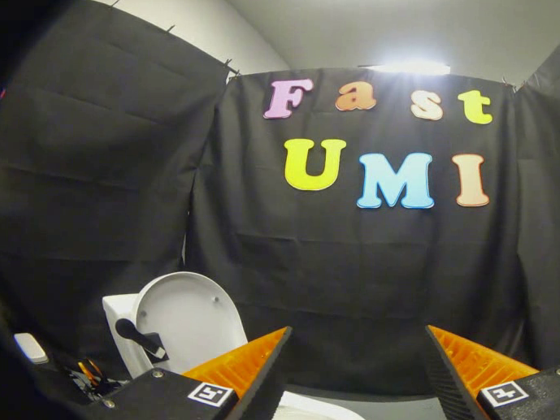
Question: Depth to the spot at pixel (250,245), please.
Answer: Its depth is about 1.32 metres.

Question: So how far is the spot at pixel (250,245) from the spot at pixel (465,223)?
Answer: 1.06 metres

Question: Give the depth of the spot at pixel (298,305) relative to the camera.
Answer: Looks like 1.18 metres.

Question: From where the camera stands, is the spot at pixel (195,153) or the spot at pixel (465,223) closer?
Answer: It's the spot at pixel (465,223).

